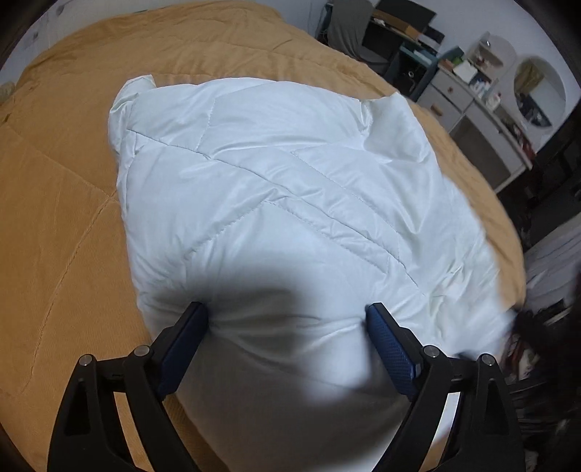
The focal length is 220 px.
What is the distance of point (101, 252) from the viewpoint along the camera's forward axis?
0.194 meters

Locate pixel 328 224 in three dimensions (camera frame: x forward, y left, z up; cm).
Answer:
(12.9, -2.5, 1.1)

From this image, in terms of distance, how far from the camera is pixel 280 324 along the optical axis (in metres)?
0.097

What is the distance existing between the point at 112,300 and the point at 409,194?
0.307 m

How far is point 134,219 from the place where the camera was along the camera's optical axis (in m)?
0.113

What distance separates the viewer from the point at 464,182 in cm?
41.1

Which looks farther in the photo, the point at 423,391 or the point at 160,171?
the point at 160,171

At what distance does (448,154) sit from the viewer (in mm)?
434

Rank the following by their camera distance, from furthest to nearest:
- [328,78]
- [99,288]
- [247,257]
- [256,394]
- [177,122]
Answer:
1. [328,78]
2. [99,288]
3. [177,122]
4. [247,257]
5. [256,394]

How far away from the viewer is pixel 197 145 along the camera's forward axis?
0.442ft

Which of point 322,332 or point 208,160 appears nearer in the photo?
point 322,332

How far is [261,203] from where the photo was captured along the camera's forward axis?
122 mm

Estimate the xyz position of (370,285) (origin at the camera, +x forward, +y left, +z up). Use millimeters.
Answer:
(121, -49, -24)

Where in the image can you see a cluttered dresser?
(483, 119)

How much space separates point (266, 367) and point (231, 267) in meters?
0.052

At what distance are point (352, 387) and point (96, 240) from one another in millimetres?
288

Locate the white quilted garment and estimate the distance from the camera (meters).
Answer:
(283,188), 0.131 meters

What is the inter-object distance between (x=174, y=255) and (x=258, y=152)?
0.086 metres

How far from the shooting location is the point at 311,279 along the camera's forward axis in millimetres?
107
